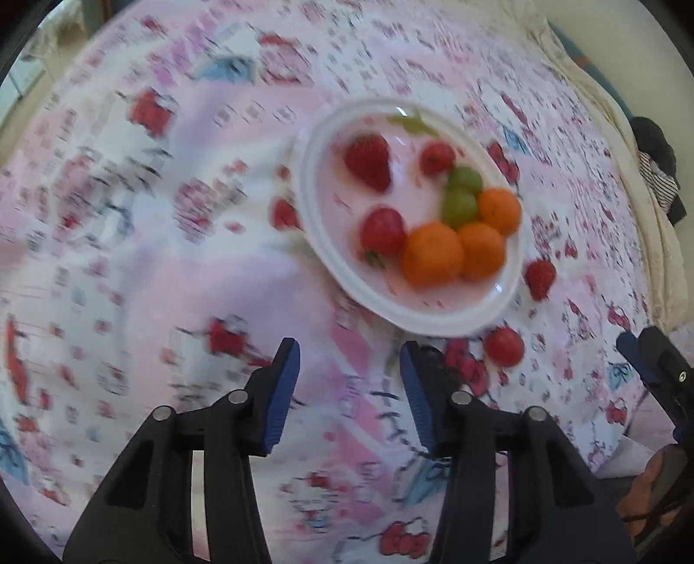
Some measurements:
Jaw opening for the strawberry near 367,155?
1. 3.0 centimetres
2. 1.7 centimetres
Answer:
1
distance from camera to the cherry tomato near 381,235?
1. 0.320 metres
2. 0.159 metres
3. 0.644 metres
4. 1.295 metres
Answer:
2
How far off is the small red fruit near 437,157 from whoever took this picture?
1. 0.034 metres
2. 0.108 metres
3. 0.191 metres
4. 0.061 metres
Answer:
3
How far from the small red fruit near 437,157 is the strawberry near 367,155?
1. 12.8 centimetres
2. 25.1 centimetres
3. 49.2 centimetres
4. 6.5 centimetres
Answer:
4
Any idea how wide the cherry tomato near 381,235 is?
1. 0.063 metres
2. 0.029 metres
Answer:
2
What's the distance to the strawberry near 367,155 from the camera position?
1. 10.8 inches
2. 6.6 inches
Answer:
2
